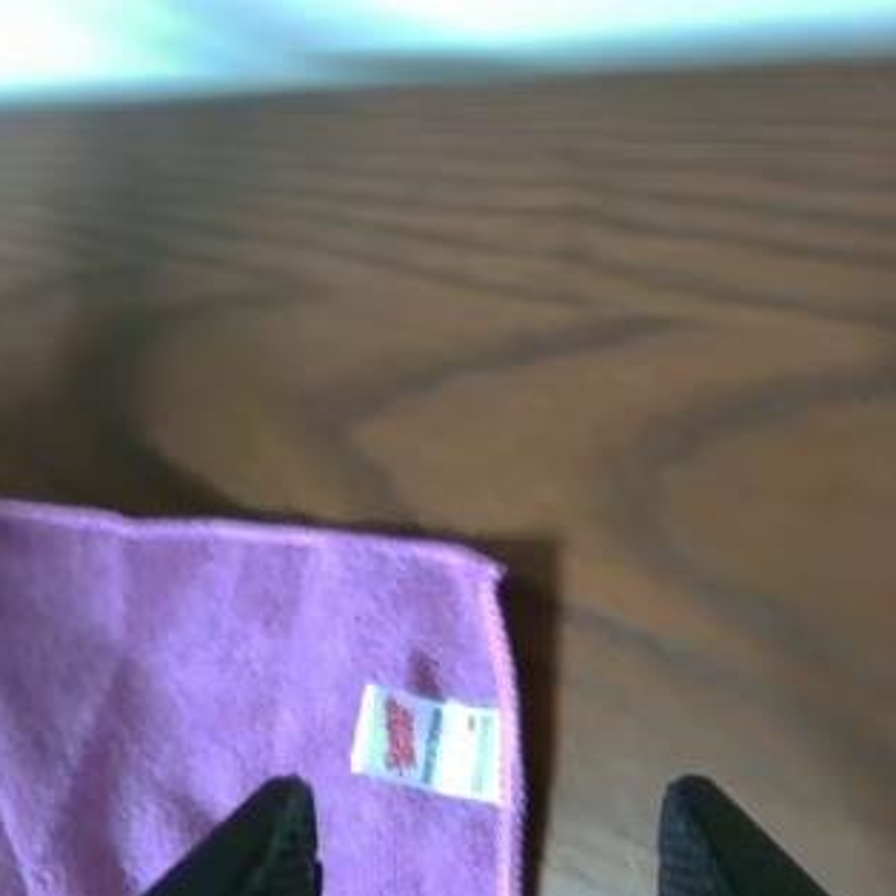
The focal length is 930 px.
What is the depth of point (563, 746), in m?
0.210
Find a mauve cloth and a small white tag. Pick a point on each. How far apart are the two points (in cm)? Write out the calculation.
Mauve cloth: pixel (98, 666), depth: about 27.9 cm
Small white tag: pixel (426, 743), depth: about 22.4 cm
Offset in the image plane: about 10.3 cm
Depth offset = 27.9 - 22.4 = 5.5 cm
Total distance = sqrt(offset in the image plane^2 + depth offset^2) = sqrt(10.3^2 + 5.5^2) = 11.7 cm
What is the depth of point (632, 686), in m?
0.205
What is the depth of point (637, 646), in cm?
20.6
